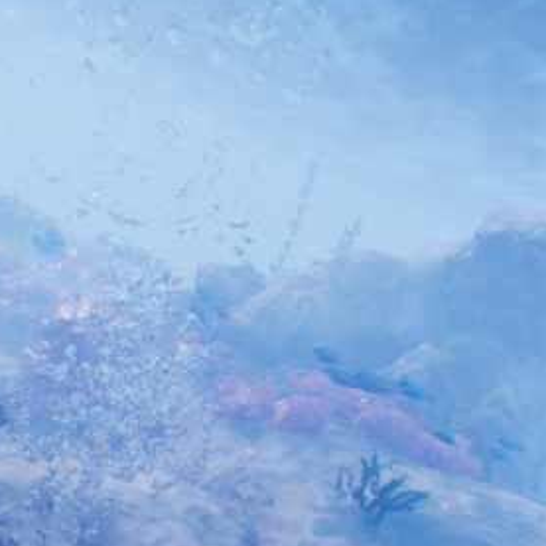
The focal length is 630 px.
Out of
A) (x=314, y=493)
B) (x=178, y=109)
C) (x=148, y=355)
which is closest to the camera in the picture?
(x=314, y=493)

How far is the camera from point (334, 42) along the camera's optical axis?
80.2 feet

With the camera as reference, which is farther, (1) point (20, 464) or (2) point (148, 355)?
(2) point (148, 355)

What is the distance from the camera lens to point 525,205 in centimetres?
3901

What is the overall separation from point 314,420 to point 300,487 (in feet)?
6.70

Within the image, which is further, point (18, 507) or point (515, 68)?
point (515, 68)

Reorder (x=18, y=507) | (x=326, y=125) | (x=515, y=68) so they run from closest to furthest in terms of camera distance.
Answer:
(x=18, y=507)
(x=515, y=68)
(x=326, y=125)

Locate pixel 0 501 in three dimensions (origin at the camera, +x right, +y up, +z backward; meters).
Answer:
(-3.59, -3.02, -7.63)

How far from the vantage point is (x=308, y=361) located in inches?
708

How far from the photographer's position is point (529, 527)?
11.8m

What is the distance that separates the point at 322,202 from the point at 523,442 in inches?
2468

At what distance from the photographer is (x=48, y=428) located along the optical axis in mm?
14185

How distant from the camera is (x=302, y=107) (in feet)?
118

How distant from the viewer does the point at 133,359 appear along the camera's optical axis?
55.1 feet

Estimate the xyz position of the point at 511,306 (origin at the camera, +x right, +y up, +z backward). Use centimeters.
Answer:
(648, -108, -1836)

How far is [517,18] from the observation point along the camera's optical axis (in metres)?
17.9

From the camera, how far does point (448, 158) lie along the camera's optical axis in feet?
114

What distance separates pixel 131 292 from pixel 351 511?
12829mm

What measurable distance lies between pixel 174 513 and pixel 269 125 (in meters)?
37.5

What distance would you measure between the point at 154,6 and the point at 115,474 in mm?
23507

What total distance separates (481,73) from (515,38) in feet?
10.8

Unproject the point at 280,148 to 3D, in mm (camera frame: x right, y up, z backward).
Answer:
(287, 9426, -52196)

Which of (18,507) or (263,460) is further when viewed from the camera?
(263,460)
